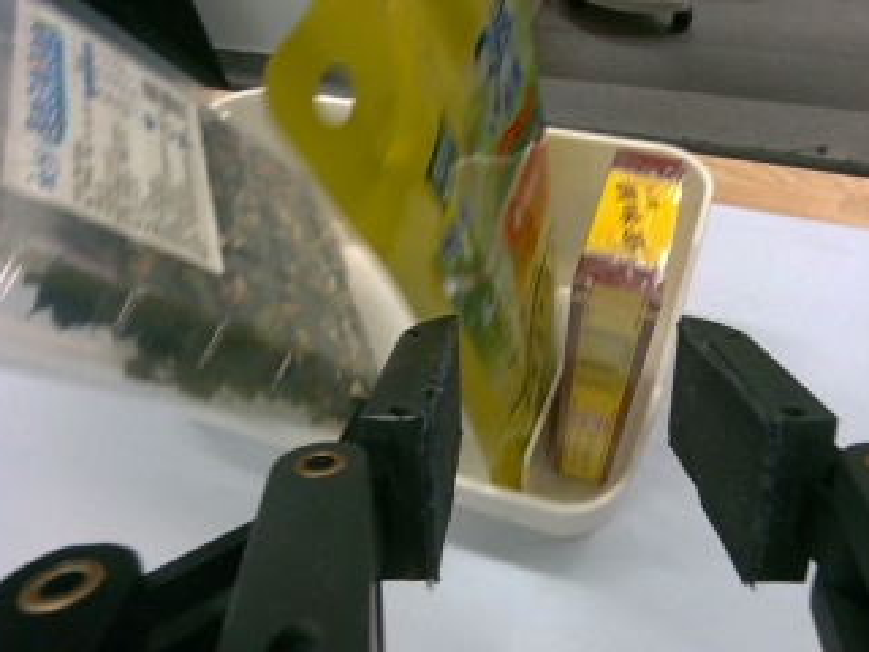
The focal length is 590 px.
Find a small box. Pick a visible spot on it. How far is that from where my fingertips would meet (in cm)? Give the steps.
Where the fingertips would meet: pixel (564, 359), depth ≈ 11.2 cm
Small box: pixel (620, 273), depth ≈ 15.6 cm
Forward = object depth − fingertip depth = 15.6 − 11.2 = 4.4 cm
Right of the fingertips ≈ 1.8 cm
Down from the fingertips ≈ -2.0 cm
Distance = √(forward² + right² + down²) = √(4.4² + 1.8² + (-2.0)²) = 5.2 cm
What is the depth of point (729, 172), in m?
0.39
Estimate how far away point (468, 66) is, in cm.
13.2
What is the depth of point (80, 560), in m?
0.06
